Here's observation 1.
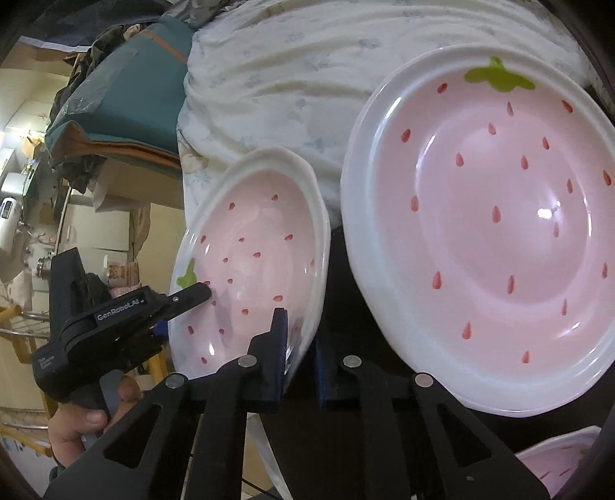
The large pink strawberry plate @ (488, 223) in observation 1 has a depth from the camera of 9 centimeters.
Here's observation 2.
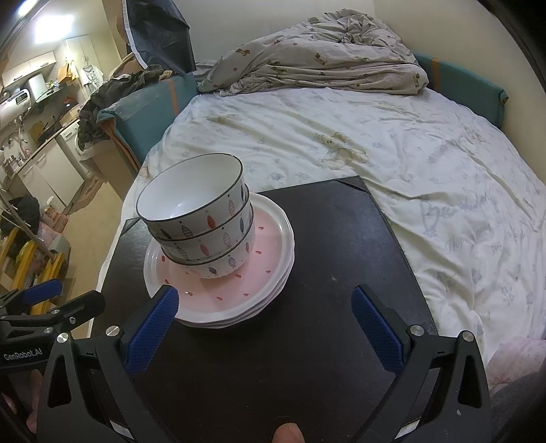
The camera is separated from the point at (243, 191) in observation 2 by 19 centimeters.
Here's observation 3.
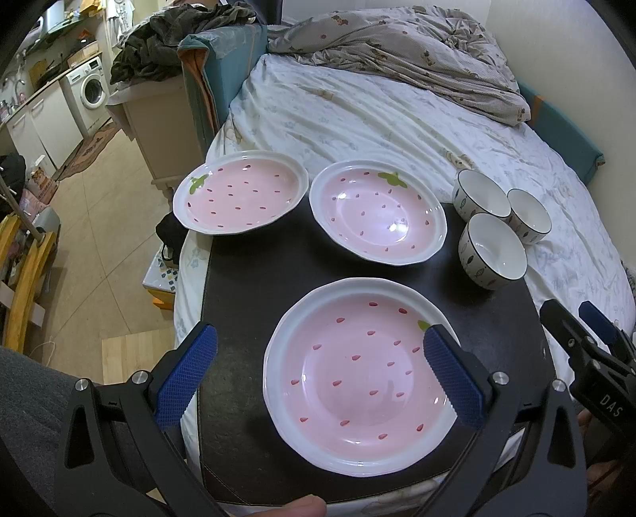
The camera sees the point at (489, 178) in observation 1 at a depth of 9 centimeters.
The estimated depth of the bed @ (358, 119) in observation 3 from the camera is 50 centimeters.
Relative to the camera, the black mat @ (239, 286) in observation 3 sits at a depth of 27 centimeters.
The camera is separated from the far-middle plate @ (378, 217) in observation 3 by 34 centimeters.
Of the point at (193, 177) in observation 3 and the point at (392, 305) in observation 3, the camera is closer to the point at (392, 305) in observation 3.
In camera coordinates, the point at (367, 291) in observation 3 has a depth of 25 centimeters.
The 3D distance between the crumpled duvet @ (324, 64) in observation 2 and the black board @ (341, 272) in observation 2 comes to 97 centimeters.
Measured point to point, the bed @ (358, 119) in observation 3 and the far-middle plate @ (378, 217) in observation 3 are 31 centimeters apart.
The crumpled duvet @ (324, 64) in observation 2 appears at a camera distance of 74 centimeters.
